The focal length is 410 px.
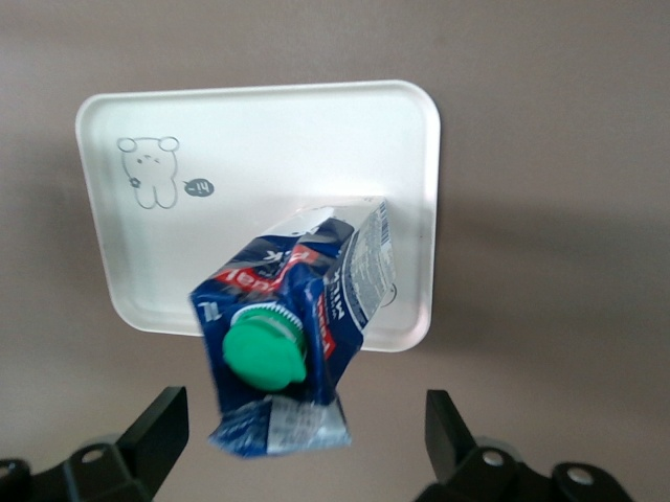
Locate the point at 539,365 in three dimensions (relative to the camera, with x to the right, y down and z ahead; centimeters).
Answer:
(17.2, 9.6, 34.3)

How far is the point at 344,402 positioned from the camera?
39.4 centimetres

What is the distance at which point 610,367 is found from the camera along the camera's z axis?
0.331 meters

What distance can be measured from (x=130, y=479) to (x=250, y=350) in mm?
56

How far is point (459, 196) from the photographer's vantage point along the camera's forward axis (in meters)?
0.316

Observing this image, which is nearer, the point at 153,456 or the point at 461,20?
the point at 153,456

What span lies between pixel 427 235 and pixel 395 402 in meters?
0.166

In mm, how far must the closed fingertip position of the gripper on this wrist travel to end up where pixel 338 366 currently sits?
17

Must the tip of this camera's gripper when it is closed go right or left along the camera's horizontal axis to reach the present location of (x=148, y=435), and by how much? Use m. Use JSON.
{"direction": "left", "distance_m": 0.045}

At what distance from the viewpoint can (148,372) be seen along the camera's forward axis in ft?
1.419

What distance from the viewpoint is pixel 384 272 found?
0.286 meters

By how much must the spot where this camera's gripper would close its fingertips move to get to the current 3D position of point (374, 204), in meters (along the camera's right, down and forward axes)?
(0.039, -0.096, 0.145)

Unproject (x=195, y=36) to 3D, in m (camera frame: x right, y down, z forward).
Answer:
(-0.113, -0.172, 0.319)

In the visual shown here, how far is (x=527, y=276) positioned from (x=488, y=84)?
0.151 meters

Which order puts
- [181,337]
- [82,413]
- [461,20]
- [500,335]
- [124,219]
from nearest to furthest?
[461,20] → [500,335] → [124,219] → [181,337] → [82,413]

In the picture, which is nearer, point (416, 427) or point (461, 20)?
point (461, 20)

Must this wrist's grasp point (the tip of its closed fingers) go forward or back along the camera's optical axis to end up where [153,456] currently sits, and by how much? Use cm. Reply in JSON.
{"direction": "back", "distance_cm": 4.2}

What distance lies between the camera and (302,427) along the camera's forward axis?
0.149m

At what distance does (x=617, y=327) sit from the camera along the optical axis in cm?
32.1

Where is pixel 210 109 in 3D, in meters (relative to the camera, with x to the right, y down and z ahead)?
(-0.105, -0.118, 0.333)

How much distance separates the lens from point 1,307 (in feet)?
1.471

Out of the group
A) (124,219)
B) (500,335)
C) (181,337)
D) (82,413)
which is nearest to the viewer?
(500,335)

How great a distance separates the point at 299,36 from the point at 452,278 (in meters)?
0.225

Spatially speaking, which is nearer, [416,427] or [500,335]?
[500,335]

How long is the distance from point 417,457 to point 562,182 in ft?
0.938

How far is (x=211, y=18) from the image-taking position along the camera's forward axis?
31.3 cm

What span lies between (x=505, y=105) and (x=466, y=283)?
14.1 centimetres
